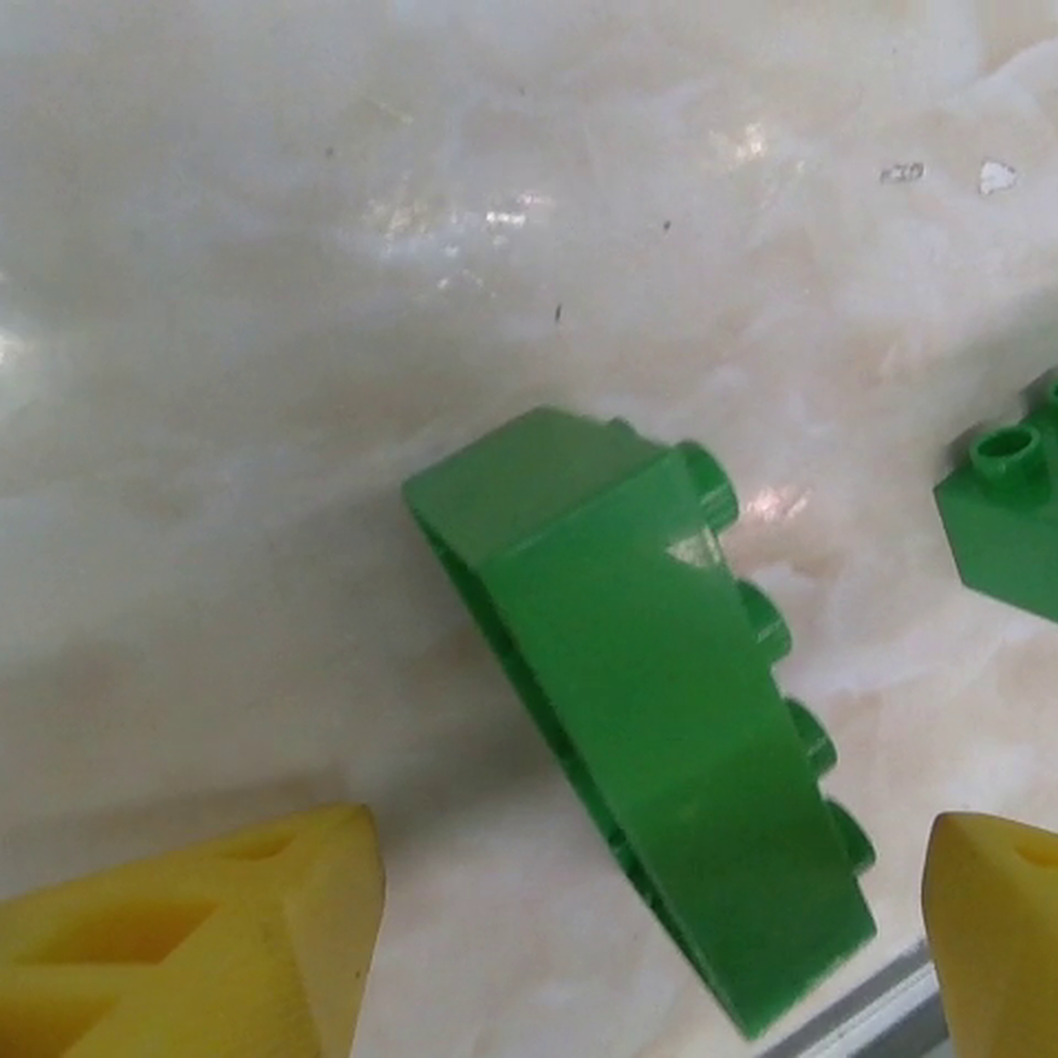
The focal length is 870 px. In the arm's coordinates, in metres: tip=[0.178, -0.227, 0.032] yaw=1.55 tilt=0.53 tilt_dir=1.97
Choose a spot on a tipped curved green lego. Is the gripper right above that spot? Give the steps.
Tipped curved green lego: at (618, 640)
Where the gripper would land: (654, 852)
Offset right in the image ≈ -0.010 m
Offset up in the image ≈ 0.030 m
Image right, in the arm's axes = (cos(yaw), sin(yaw)) = (cos(1.55), sin(1.55)) = (0.021, 1.000)
Image up, in the arm's axes = (-sin(yaw), cos(yaw)) = (-1.000, 0.021)
Move = offset right × image right + offset up × image up = -0.010 × (0.021, 1.000) + 0.030 × (-1.000, 0.021) = (-0.030, -0.009) m
New position = tip + move = (0.178, -0.227) + (-0.030, -0.009) = (0.148, -0.236) m
Length of the move = √((-0.030)² + (-0.009)²) = 0.031 m
Lined up (within 0.02 m)? 0.031 ≥ 0.02, so no
